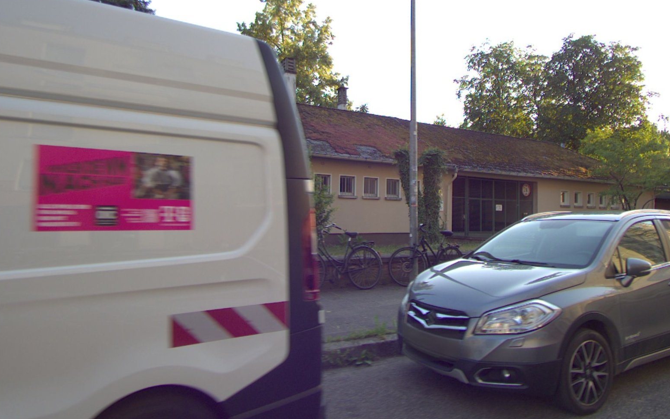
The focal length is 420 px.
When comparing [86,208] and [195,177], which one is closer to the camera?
[86,208]

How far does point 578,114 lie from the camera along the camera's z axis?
30.2 metres

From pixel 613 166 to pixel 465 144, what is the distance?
22.7 feet

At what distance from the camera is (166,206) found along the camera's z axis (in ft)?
6.46

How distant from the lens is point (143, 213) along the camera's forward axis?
75.4 inches

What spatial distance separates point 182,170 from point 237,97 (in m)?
0.46

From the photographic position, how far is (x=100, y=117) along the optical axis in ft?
6.17

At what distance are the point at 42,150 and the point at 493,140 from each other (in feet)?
84.6

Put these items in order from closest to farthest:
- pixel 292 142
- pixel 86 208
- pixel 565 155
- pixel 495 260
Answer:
1. pixel 86 208
2. pixel 292 142
3. pixel 495 260
4. pixel 565 155

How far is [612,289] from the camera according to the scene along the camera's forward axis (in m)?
3.45

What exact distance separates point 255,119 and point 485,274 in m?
2.38

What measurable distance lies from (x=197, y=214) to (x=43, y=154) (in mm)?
644

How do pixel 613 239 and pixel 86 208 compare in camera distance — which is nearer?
pixel 86 208

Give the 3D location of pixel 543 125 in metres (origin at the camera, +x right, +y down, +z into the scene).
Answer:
(16.39, -6.35, 32.90)

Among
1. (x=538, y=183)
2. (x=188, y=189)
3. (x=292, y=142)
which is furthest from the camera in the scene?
(x=538, y=183)

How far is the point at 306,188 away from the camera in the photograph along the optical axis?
229 cm

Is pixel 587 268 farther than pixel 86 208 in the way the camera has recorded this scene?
Yes

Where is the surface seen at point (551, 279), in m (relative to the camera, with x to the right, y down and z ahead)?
(1.71, 0.53, 3.30)

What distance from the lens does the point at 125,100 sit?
194cm

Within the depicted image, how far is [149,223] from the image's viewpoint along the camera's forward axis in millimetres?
1911

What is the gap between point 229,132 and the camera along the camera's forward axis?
7.08 feet

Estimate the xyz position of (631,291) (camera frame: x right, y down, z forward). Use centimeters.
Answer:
(255, 68, 357)

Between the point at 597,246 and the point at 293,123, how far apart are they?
9.87ft
